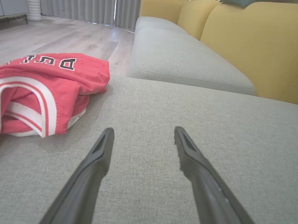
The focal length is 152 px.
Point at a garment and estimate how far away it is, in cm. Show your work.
Position in the image: (25, 93)
Edge pixels: (4, 64), (32, 135)
Apparent size = √((32 - 4)² + (135 - 64)²) = 76 px
Actual size ≈ 10.2 cm
Depth = focal length × actual size / apparent size = 152 × 10.2 / 76 = 20.4 cm
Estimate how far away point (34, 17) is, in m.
2.50
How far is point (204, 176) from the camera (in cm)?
6.8
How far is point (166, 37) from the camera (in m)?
1.04
